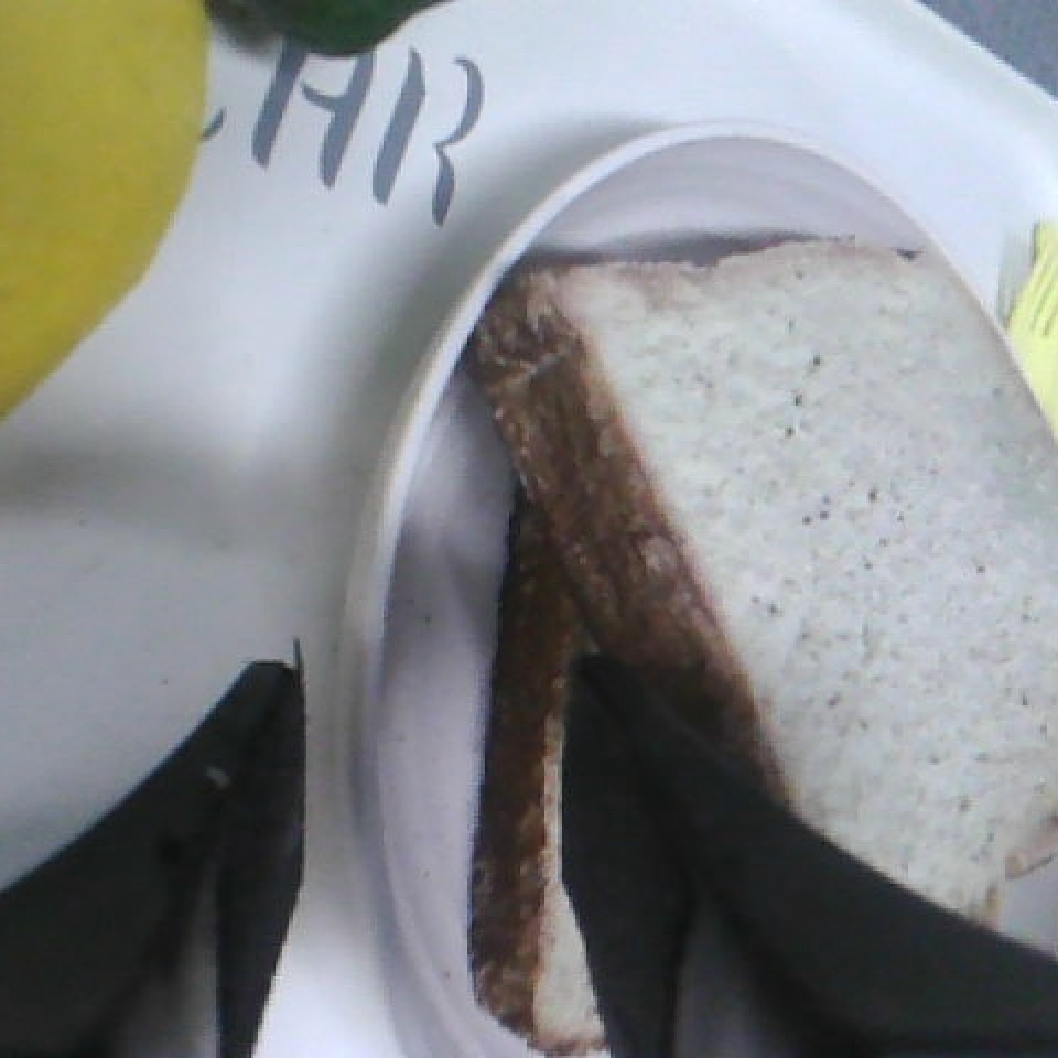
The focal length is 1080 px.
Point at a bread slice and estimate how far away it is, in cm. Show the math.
Position in the image: (801, 486)
Opposite edges: (688, 268), (997, 885)
Size in the image = sqrt((997 - 688)**2 + (885 - 268)**2) = 690 px
True size ~ 10.3 cm
Depth = focal length * true size / size in the image = 1080 * 10.3 / 690 = 16.1 cm
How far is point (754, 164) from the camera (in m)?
0.207
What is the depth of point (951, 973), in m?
0.064
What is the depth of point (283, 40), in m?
0.169
